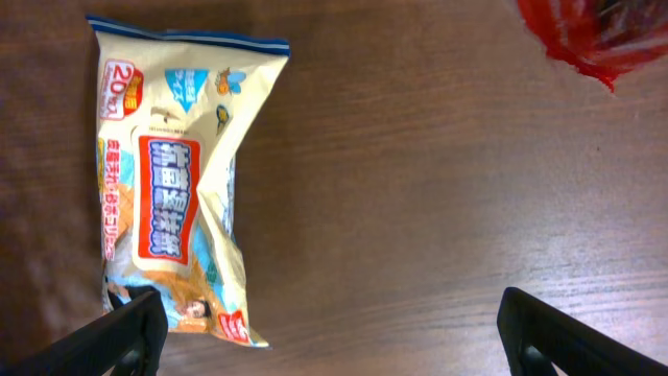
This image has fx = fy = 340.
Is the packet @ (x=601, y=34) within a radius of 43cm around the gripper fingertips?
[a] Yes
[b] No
[a]
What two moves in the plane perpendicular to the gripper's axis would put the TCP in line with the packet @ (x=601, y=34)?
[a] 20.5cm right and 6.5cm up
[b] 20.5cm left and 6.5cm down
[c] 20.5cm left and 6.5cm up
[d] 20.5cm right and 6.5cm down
[a]
